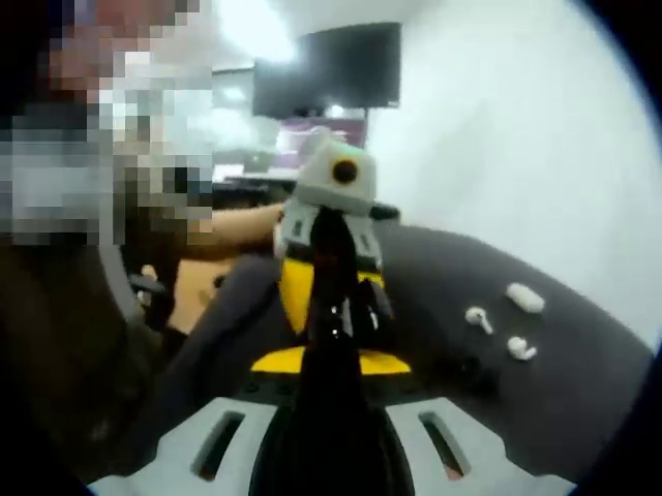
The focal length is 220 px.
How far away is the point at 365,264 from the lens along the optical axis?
0.166 metres

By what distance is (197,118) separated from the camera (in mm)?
1957

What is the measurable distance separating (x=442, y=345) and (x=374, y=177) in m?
0.158

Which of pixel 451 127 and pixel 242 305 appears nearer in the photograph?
pixel 242 305

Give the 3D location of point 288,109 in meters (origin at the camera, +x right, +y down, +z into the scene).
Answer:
(-0.173, -0.567, 0.737)

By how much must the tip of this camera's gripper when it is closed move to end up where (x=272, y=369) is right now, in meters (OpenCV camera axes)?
(-0.036, -0.005, -0.048)

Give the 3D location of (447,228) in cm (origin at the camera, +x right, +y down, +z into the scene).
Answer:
(52.3, -9.4, 88.6)

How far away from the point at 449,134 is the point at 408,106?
0.551 meters

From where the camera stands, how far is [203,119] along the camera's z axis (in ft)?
6.527

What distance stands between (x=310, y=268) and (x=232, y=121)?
2742 mm

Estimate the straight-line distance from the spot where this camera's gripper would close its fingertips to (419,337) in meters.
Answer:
0.060

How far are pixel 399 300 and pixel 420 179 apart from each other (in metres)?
1.101

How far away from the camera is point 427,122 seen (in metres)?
0.968

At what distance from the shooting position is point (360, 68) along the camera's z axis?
0.537 meters

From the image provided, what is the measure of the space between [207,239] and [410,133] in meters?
1.335

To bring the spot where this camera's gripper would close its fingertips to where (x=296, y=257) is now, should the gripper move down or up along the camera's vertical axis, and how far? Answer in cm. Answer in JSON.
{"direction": "up", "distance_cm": 5.0}

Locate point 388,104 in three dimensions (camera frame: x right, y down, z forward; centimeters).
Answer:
(17.5, -44.4, 54.7)

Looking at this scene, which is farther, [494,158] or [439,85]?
[439,85]

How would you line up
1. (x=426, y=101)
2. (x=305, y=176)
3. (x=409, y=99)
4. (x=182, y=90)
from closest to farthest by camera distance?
(x=305, y=176) < (x=426, y=101) < (x=409, y=99) < (x=182, y=90)

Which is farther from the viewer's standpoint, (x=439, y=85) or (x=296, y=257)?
(x=439, y=85)

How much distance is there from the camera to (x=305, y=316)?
121 mm

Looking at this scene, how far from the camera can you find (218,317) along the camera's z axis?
14.2 cm

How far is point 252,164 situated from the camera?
2.281 m

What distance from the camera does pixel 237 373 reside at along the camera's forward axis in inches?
3.85

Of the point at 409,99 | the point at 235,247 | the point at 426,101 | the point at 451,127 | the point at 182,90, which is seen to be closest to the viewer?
the point at 235,247

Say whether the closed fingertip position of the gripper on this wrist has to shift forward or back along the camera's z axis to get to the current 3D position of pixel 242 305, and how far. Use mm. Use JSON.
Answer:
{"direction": "forward", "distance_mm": 36}

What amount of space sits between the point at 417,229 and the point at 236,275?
0.580 meters
